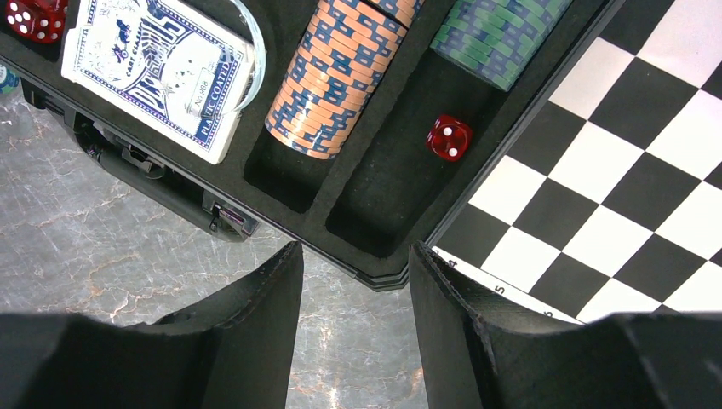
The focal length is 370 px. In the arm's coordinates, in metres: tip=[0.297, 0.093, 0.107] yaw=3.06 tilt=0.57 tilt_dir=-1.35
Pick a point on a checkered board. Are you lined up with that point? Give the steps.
Checkered board: at (585, 232)
Where the gripper would land: (379, 194)
Error right in the picture ≈ 0.127 m
Error up in the picture ≈ -0.027 m
Picture right, in the arm's axes = (cos(yaw), sin(yaw)) = (cos(3.06), sin(3.06)) = (-0.997, 0.082)
Picture up, in the arm's axes = (-sin(yaw), cos(yaw)) = (-0.082, -0.997)
Move = error right × picture right + error up × picture up = 0.127 × (-0.997, 0.082) + (-0.027) × (-0.082, -0.997) = (-0.124, 0.037) m
Target = tip + move = (0.297, 0.093) + (-0.124, 0.037) = (0.173, 0.130) m
Distance to move = √((-0.124)² + 0.037²) = 0.129 m
Lined up (within 0.02 m)? 0.129 ≥ 0.02, so no
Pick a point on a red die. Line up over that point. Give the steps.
Red die: at (452, 134)
Where the gripper would land: (379, 194)
Error right in the picture ≈ 0.038 m
Error up in the picture ≈ 0.038 m
Picture right, in the arm's axes = (cos(yaw), sin(yaw)) = (cos(3.06), sin(3.06)) = (-0.997, 0.082)
Picture up, in the arm's axes = (-sin(yaw), cos(yaw)) = (-0.082, -0.997)
Move = error right × picture right + error up × picture up = 0.038 × (-0.997, 0.082) + 0.038 × (-0.082, -0.997) = (-0.041, -0.035) m
Target = tip + move = (0.297, 0.093) + (-0.041, -0.035) = (0.256, 0.058) m
Distance to move = √((-0.041)² + (-0.035)²) = 0.054 m
Lined up already (within 0.02 m)? 0.054 ≥ 0.02, so no
